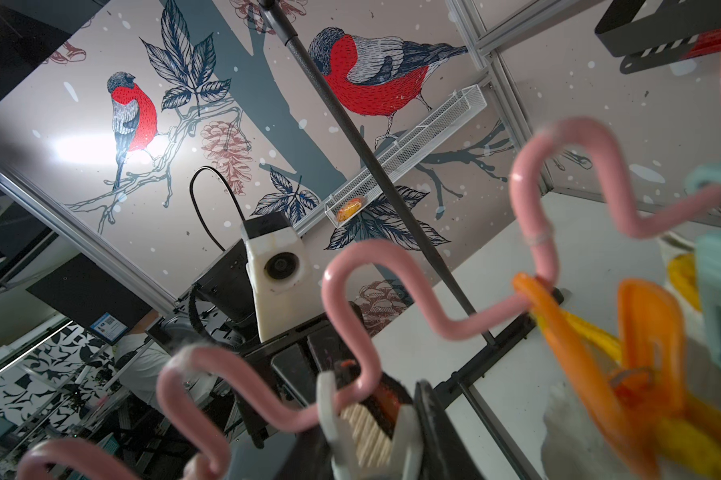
the white clothespin near (405, 432) distance (gripper tips): 2cm
